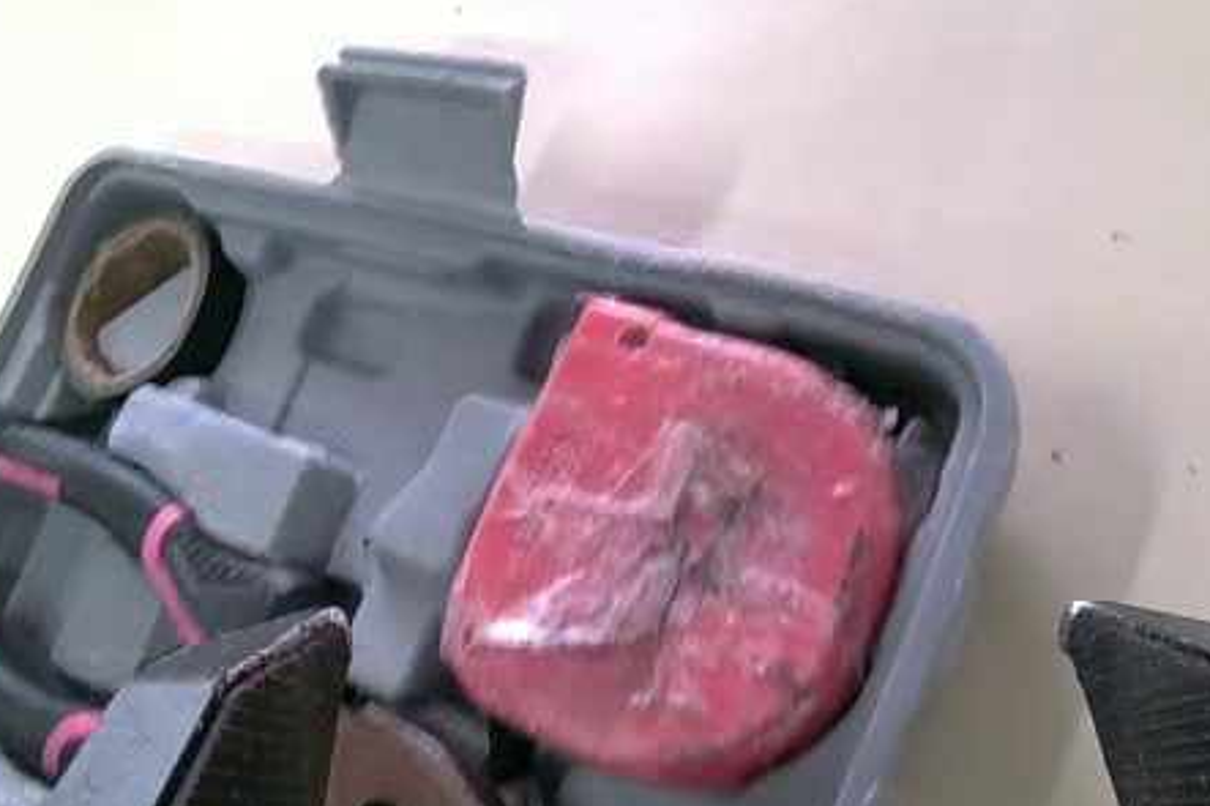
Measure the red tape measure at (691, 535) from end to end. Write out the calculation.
Real size ≈ 5.4 cm
Opposite edges: (606, 768), (761, 345)
Size in pixels = √((761 - 606)² + (768 - 345)²) = 451 px
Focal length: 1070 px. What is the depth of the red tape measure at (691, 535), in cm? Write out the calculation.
Distance from the camera = focal length · real size / size in pixels = 1070 · 5.4 / 451 = 12.8 cm
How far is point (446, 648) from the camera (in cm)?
14.6
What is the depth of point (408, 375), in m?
0.18
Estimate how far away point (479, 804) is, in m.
0.14
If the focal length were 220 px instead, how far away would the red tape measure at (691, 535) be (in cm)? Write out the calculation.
Distance from the camera = focal length · real size / size in pixels = 220 · 5.4 / 451 = 2.6 cm
